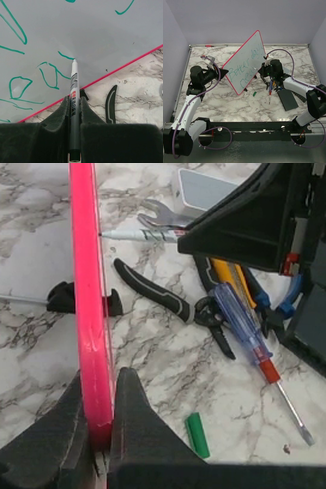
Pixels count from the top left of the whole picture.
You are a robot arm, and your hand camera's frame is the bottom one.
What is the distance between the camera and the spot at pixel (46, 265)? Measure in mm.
466mm

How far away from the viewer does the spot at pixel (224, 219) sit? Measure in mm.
358mm

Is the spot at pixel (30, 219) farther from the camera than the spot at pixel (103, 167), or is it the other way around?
the spot at pixel (103, 167)

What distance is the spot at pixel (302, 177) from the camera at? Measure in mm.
317mm

